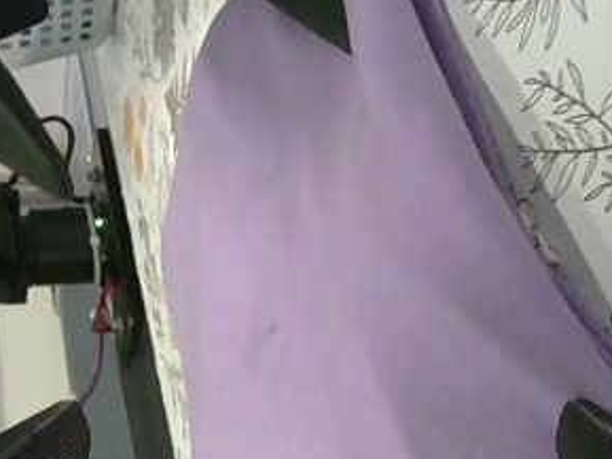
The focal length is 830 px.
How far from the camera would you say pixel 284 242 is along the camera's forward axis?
256 mm

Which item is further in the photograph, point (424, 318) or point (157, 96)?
point (157, 96)

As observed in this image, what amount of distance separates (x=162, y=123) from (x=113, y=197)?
17.8 cm

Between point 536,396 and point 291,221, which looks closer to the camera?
point 536,396

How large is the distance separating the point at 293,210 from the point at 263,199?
0.061 ft

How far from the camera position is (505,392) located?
0.533 ft

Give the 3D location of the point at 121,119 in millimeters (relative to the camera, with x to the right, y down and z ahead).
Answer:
(-130, -77, 605)

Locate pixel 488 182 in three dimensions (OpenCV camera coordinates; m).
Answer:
(0.037, -0.009, 0.170)

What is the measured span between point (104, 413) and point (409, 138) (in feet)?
2.16

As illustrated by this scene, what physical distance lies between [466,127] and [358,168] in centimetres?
3.9

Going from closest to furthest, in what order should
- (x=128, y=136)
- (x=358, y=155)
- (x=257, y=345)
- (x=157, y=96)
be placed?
1. (x=358, y=155)
2. (x=257, y=345)
3. (x=157, y=96)
4. (x=128, y=136)

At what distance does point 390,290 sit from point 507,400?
0.154 feet

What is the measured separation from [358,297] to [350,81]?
0.186ft

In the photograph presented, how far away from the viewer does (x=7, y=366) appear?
2588 mm

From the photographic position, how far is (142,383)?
1.908 feet

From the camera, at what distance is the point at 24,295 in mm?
623

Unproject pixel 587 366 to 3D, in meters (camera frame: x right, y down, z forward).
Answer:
(0.051, 0.025, 0.146)

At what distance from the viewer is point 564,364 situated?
14.9 centimetres

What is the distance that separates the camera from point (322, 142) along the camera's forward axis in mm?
236

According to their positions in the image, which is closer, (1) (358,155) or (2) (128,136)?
(1) (358,155)

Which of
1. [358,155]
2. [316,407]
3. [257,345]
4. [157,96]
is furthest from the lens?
[157,96]

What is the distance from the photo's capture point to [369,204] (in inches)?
8.24

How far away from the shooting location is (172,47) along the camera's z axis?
448 millimetres
